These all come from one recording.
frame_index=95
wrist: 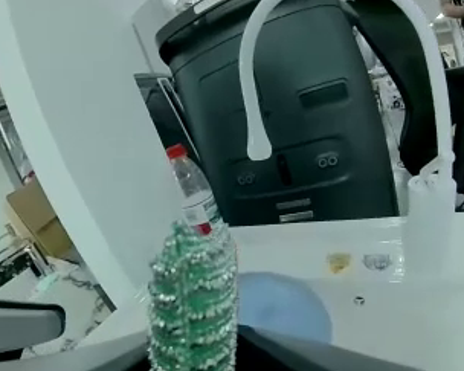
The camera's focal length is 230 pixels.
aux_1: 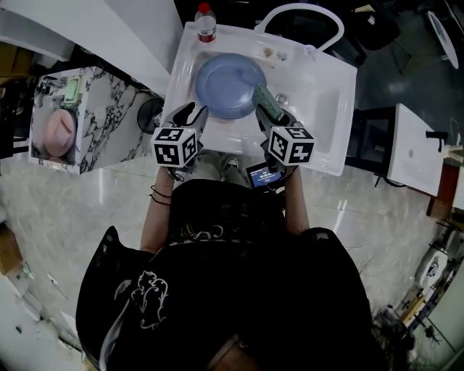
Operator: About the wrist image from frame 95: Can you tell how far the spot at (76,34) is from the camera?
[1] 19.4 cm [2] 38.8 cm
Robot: 2
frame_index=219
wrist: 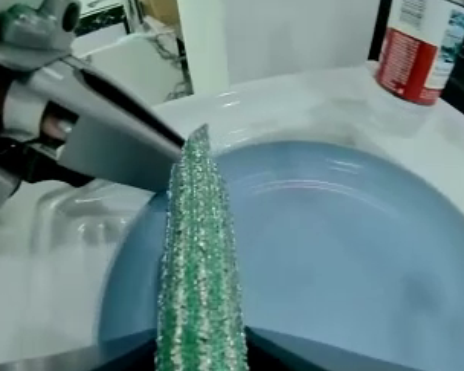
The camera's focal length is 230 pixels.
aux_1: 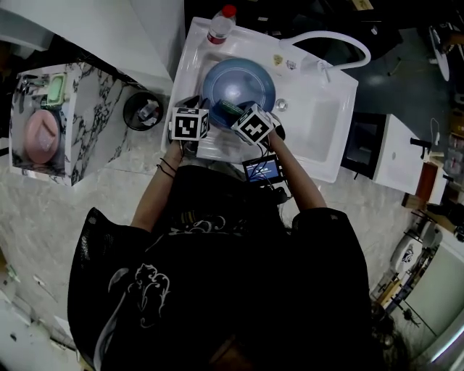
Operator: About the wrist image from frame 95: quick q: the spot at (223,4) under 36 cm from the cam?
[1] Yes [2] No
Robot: 2
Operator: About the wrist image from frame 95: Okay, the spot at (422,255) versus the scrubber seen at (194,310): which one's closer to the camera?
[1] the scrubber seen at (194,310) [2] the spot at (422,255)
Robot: 1
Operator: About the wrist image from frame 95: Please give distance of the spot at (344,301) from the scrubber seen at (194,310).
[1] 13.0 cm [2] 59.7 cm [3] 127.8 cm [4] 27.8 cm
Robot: 4
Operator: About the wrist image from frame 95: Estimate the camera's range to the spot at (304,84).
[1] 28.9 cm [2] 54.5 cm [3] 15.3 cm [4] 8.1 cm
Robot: 2
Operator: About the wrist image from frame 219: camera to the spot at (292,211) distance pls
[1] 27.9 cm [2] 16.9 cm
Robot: 2
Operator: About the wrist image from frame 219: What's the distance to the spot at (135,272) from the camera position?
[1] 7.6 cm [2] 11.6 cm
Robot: 2
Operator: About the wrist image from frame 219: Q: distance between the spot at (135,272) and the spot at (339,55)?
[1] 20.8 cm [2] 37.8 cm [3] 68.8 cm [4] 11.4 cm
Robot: 2
